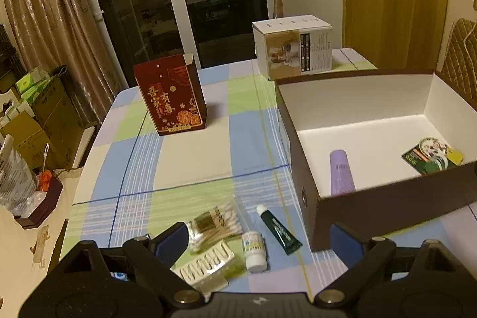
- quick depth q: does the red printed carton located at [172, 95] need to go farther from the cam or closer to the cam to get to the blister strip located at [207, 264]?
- Closer
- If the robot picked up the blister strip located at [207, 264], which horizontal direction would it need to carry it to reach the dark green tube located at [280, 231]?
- Right
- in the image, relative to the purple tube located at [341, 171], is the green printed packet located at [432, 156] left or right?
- Right
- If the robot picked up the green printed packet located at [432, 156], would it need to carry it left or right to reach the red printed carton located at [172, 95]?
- Left
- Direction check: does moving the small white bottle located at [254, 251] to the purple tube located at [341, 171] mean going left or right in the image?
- Right
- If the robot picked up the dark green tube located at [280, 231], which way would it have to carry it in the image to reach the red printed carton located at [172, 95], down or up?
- Up
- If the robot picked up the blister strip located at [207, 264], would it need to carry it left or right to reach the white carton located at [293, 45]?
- Right
